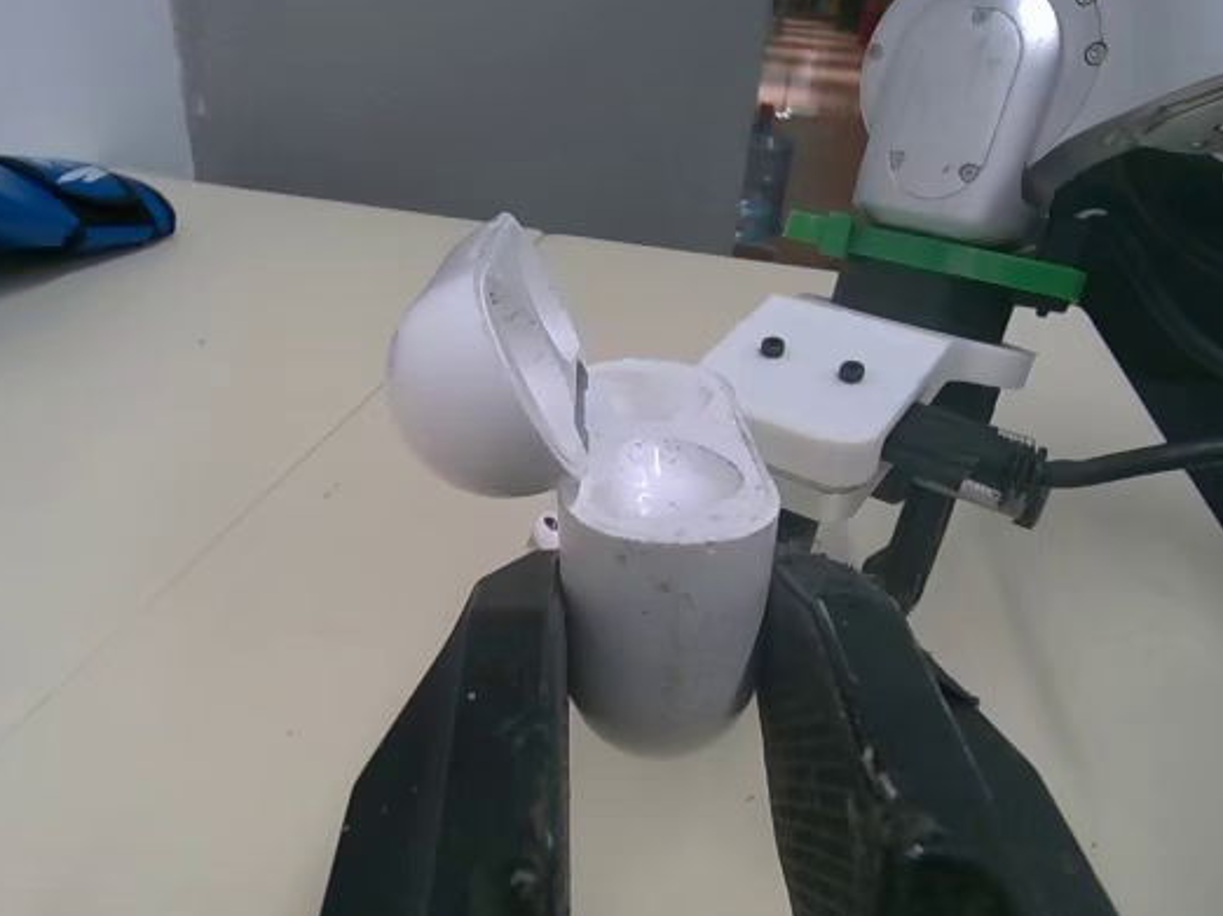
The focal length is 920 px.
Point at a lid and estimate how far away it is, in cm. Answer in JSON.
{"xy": [483, 357], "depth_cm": 8.1}
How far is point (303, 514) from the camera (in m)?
0.33
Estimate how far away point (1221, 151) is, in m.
0.20
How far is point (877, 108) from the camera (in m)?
0.23
